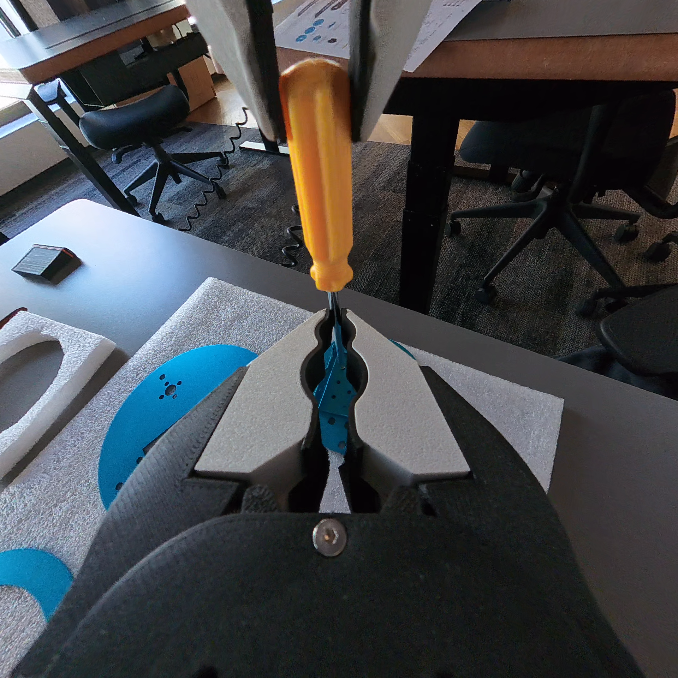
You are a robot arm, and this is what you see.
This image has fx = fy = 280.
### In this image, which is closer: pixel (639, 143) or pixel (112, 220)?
pixel (112, 220)

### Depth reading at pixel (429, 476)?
6.4 cm

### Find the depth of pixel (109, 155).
234.3 cm

